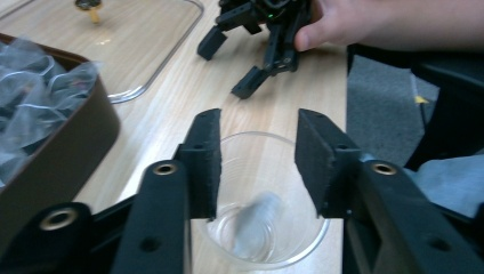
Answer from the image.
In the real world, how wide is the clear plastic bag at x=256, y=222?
1.2 in
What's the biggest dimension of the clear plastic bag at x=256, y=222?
2.2 in
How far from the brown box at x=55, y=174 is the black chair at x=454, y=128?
17.5 in
